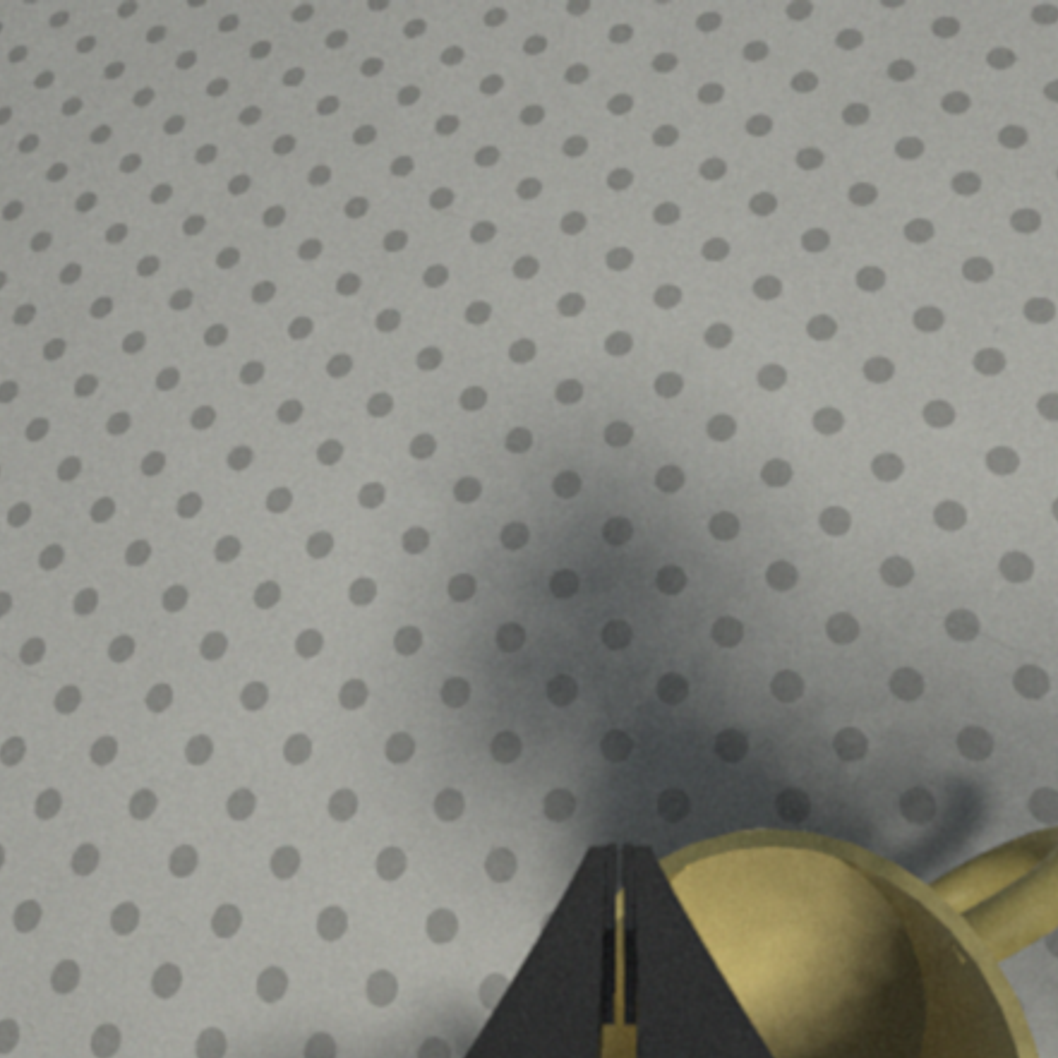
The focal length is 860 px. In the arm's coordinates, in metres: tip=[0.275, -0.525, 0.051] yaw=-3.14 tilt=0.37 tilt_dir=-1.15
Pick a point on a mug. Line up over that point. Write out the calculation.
Mug: at (869, 970)
Going straight down, the gripper lands at: (651, 870)
Gap right in the picture ≈ 0.047 m
Gap up in the picture ≈ -0.028 m
Picture right, in the arm's axes = (cos(yaw), sin(yaw)) = (cos(-3.14), sin(-3.14)) = (-1.000, -0.002)
Picture up, in the arm's axes = (-sin(yaw), cos(yaw)) = (0.002, -1.000)
Move = gap right × picture right + gap up × picture up = 0.047 × (-1.000, -0.002) + (-0.028) × (0.002, -1.000) = (-0.047, 0.028) m
Goal = tip + move = (0.275, -0.525) + (-0.047, 0.028) = (0.228, -0.497) m
Distance to move = √((-0.047)² + 0.028²) = 0.055 m
Lined up before moving (within 0.02 m)? 0.055 ≥ 0.02, so no
